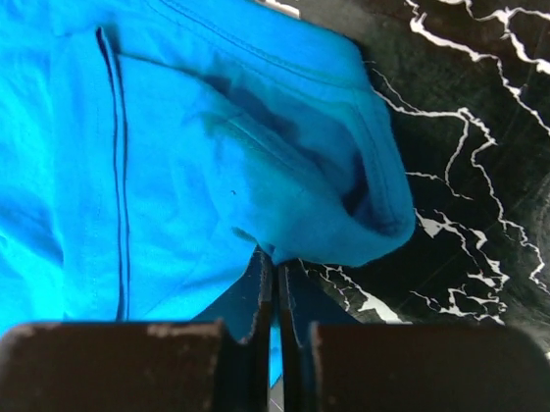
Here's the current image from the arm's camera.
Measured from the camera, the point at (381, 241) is 5 inches away.
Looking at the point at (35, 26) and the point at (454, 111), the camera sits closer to the point at (454, 111).
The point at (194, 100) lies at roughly 6 inches from the camera.
